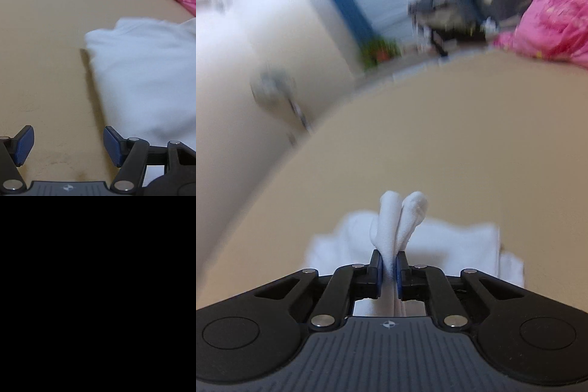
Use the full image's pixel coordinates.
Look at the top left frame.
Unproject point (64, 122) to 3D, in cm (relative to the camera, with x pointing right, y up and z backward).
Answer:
(-4.3, -3.2, -24.2)

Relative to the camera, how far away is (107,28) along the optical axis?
0.441 meters

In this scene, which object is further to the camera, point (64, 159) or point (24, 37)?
point (24, 37)

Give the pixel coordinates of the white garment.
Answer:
(159, 77)

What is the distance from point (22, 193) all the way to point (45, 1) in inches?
19.79

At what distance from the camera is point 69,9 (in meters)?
0.453

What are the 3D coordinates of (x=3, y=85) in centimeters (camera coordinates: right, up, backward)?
(-13.3, 1.7, -24.5)

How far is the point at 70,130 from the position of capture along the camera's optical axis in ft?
0.782

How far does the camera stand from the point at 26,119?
0.226m

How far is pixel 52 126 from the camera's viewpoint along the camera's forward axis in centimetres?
23.3

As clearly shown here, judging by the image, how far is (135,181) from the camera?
0.069m

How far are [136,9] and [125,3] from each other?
1.86 inches

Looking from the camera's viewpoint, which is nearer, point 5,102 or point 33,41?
point 5,102

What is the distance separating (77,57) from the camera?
0.332 m

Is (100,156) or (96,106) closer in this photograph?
(100,156)

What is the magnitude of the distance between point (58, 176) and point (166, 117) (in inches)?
5.43

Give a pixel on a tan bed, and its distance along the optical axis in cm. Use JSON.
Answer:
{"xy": [4, 36], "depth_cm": 31.0}

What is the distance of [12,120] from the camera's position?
218 millimetres

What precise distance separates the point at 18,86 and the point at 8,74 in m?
0.026
